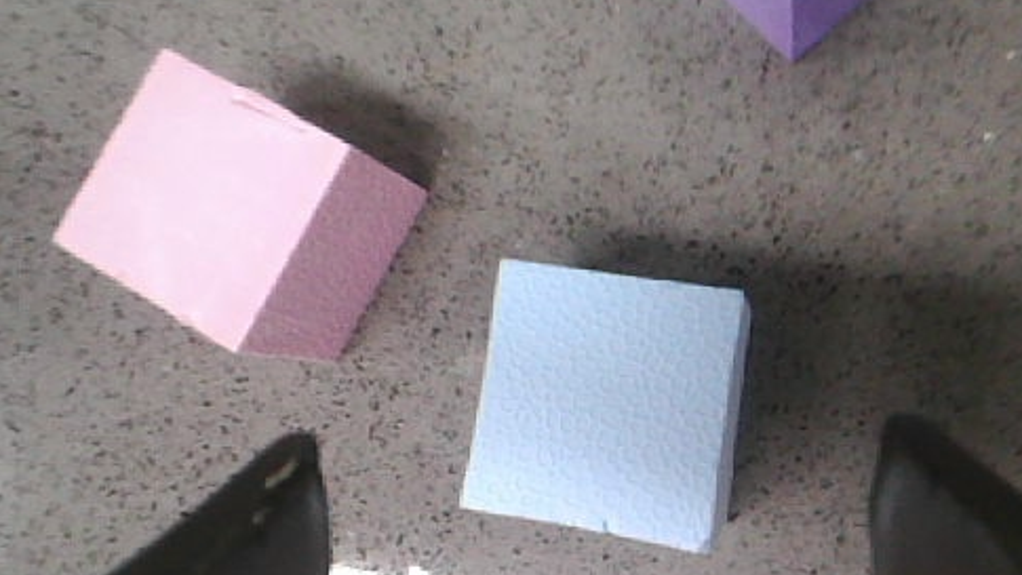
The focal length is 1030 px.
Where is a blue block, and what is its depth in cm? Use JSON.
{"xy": [614, 371], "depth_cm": 23.8}
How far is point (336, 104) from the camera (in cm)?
33.2
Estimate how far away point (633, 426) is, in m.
0.235
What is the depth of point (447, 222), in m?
0.318
